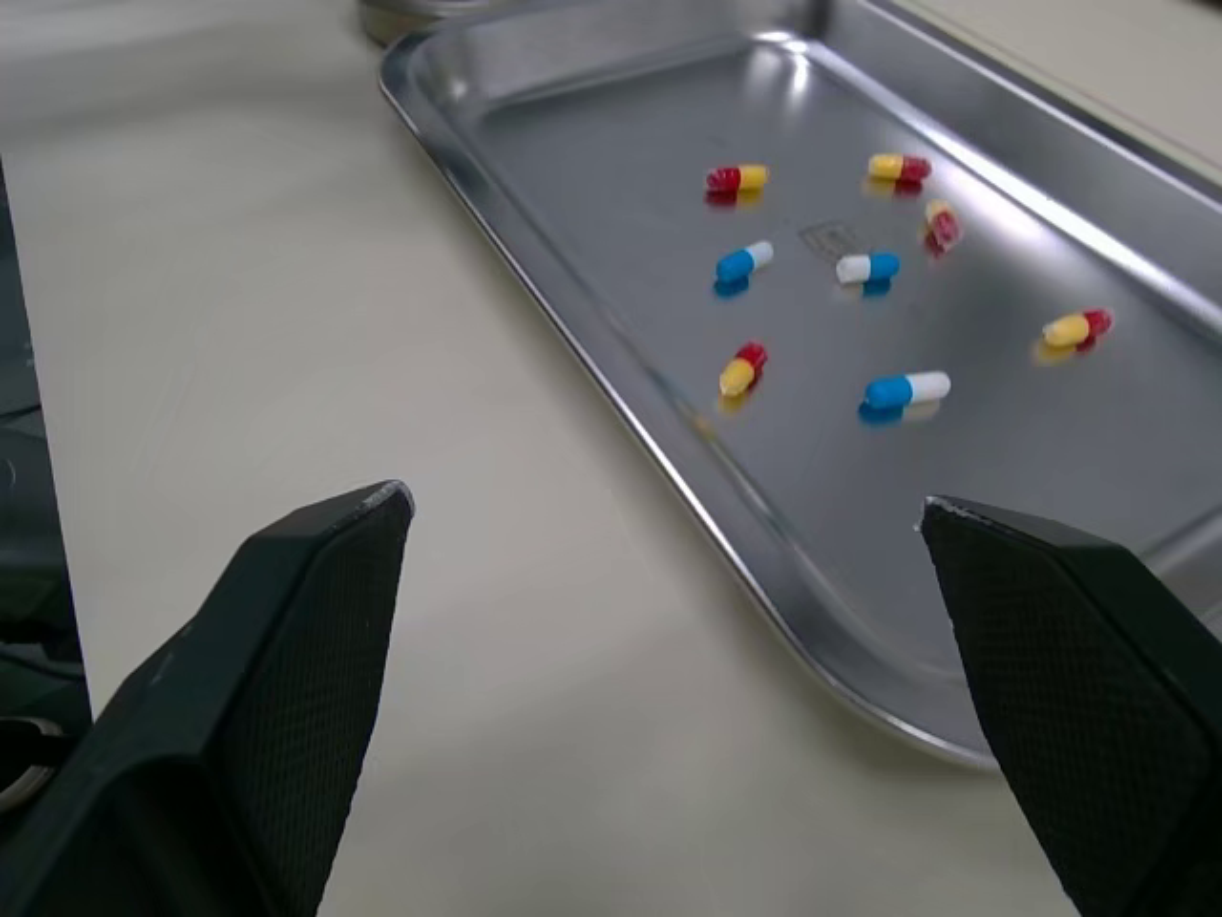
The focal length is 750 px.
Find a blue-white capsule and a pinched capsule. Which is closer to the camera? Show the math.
Blue-white capsule: at (919, 386), depth ≈ 19.6 cm
Pinched capsule: at (892, 167), depth ≈ 26.4 cm
Depths: 19.6 < 26.4
Answer: blue-white capsule
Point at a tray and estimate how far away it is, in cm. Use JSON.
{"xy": [575, 123], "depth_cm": 27.7}
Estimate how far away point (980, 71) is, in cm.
27.3
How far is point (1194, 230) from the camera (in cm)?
22.8
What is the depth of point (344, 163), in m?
0.252
